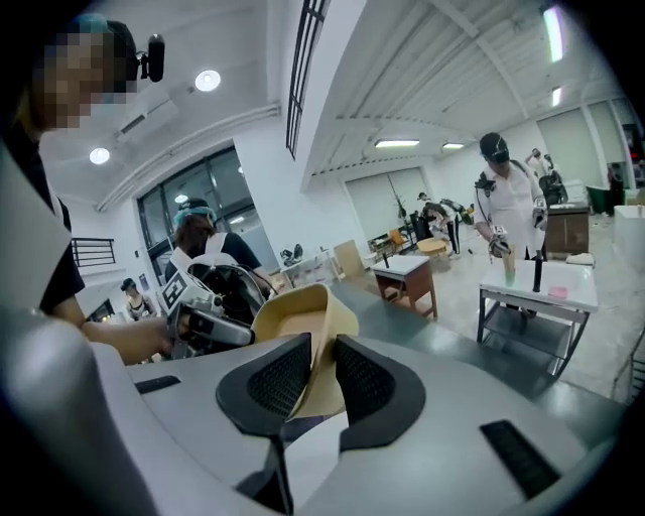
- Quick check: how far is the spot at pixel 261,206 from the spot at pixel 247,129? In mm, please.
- They're about 2222 millimeters apart.
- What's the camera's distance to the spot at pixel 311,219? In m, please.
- 3.687 meters.
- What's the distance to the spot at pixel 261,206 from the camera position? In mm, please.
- Estimated at 3378 millimeters.
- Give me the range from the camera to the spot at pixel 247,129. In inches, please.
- Its depth is about 120.3 inches.
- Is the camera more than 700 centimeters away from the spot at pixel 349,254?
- nope
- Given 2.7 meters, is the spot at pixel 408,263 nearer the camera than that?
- yep
